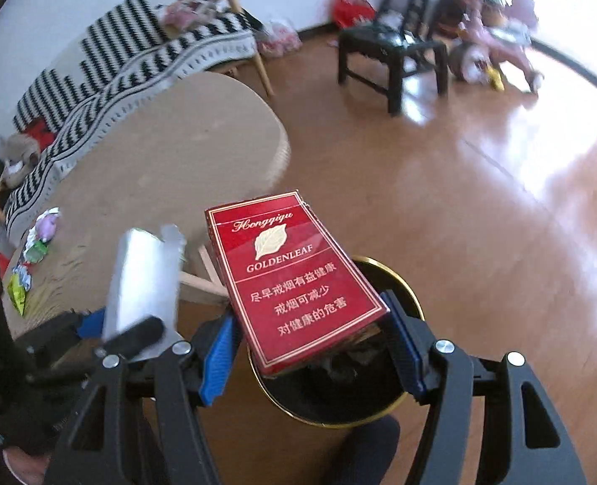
The distance between the camera and the point at (x=167, y=168) comes out to 281 millimetres.
The distance between the camera and the point at (x=268, y=146) comes out to 245 millimetres.
The distance between the camera and the point at (x=142, y=335) comes out to 129 millimetres.
The distance between the camera and the point at (x=369, y=407) comes out to 301 millimetres.
The distance between the camera and the point at (x=219, y=342) comes out to 84 millimetres.
The distance between the camera and the point at (x=518, y=260) comes out to 502 millimetres.
